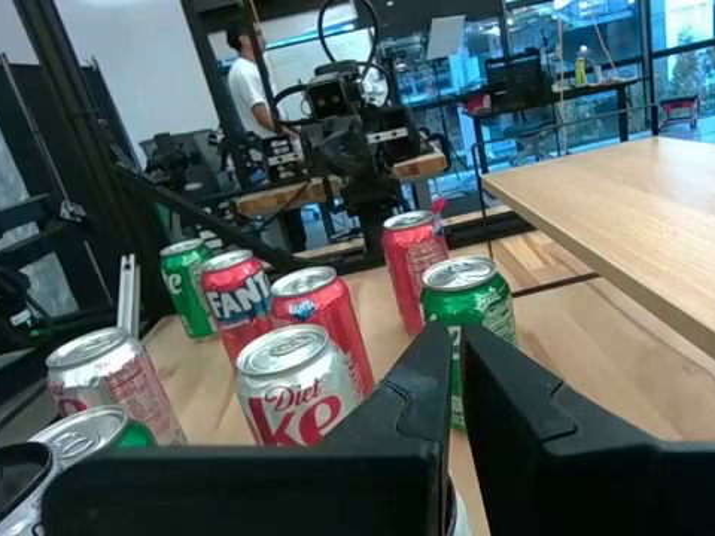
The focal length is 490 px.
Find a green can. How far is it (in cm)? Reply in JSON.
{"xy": [186, 253], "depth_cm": 61.9}
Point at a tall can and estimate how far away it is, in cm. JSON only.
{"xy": [298, 396], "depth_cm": 26.7}
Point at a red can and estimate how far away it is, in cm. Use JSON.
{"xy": [309, 292], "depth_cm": 37.9}
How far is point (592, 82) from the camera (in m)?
4.029
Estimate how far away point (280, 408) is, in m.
0.267
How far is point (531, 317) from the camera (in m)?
0.484
